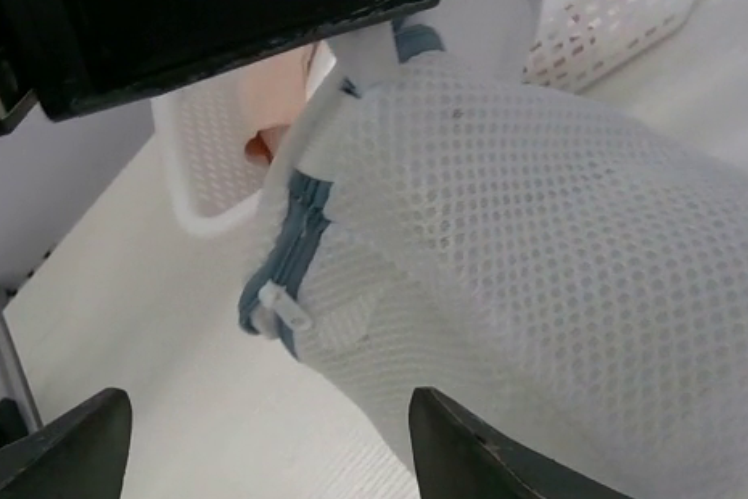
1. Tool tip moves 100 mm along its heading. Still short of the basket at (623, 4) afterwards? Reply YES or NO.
YES
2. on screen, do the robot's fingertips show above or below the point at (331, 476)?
above
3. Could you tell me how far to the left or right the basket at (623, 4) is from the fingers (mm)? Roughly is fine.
179 mm right
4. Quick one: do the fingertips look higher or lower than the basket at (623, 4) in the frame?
lower
